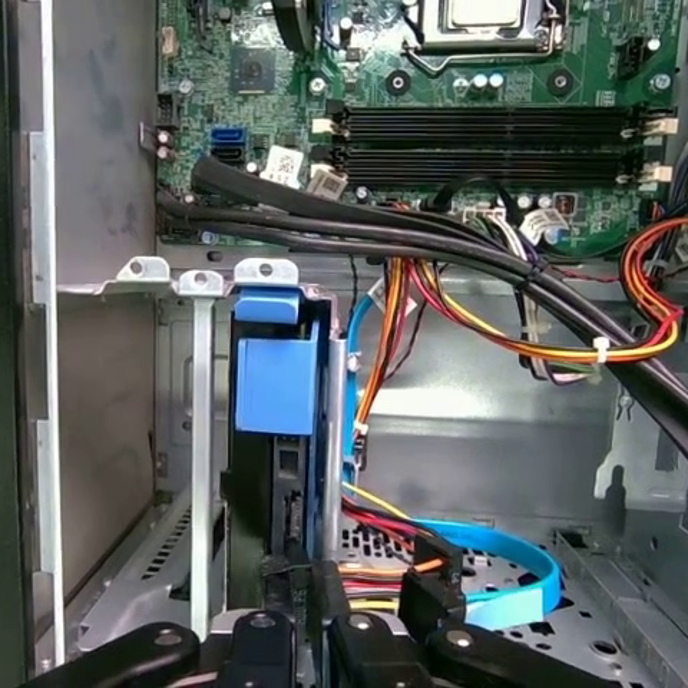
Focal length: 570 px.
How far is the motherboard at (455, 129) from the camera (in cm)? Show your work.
True size ≈ 23.8 cm
Endpoints: (156, 129), (675, 129)
Size in the image = 675 − 156 = 519 px
Distance from the camera = focal length × true size ÷ size in the image = 570 × 23.8 ÷ 519 = 26.1 cm
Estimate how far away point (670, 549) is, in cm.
25.1
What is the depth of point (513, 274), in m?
0.220
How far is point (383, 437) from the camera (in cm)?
31.2
